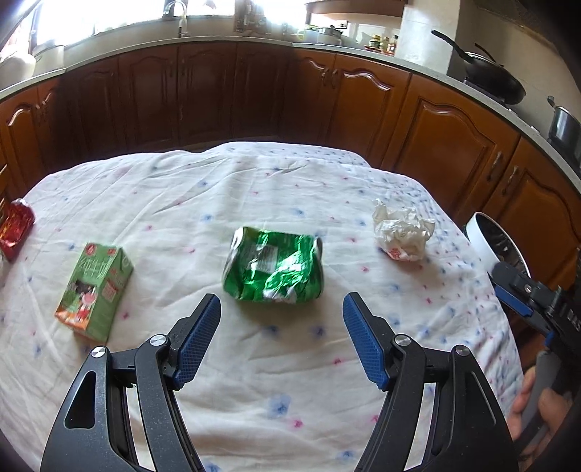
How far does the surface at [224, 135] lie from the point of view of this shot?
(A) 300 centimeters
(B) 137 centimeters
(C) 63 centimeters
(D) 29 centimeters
(B) 137 centimeters
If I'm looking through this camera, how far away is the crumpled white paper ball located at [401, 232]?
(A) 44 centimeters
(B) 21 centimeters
(B) 21 centimeters
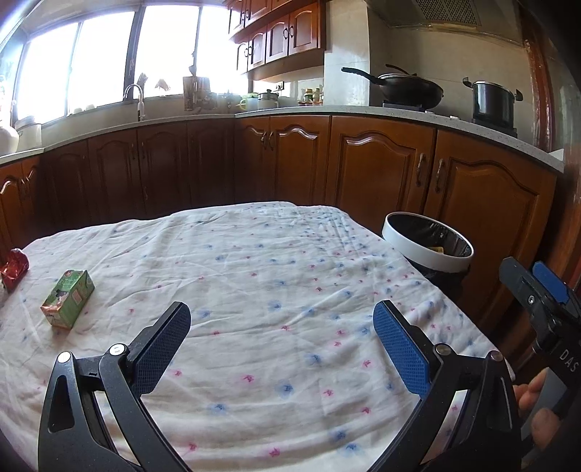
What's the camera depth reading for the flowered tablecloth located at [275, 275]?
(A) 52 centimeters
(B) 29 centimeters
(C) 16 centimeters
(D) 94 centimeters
(B) 29 centimeters
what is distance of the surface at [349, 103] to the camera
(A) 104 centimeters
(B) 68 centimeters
(A) 104 centimeters
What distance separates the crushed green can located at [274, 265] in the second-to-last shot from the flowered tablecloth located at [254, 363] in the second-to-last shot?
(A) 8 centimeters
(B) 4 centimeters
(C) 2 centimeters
(A) 8 centimeters
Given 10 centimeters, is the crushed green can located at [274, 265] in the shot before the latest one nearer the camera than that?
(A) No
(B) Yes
(A) No
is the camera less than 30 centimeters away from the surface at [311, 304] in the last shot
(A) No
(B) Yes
(B) Yes
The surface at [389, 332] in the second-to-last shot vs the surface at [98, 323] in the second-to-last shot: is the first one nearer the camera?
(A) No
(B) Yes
(B) Yes
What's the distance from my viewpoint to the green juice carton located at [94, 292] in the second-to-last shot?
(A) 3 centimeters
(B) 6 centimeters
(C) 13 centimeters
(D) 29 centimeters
(C) 13 centimeters
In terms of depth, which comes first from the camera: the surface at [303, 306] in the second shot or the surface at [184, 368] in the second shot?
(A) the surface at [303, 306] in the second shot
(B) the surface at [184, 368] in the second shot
(B) the surface at [184, 368] in the second shot
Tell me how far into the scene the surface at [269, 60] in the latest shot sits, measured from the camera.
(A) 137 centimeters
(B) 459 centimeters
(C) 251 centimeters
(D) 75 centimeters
(A) 137 centimeters
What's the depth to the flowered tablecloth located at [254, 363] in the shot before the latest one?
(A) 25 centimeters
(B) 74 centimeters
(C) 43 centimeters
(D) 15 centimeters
(D) 15 centimeters
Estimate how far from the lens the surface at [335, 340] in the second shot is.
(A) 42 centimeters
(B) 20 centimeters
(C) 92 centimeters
(B) 20 centimeters
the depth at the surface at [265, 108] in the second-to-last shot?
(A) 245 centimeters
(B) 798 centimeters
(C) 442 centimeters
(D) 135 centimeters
(D) 135 centimeters
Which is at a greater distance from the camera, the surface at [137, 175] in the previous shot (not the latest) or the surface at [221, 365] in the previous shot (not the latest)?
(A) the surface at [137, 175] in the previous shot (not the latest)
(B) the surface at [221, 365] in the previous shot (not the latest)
(A) the surface at [137, 175] in the previous shot (not the latest)
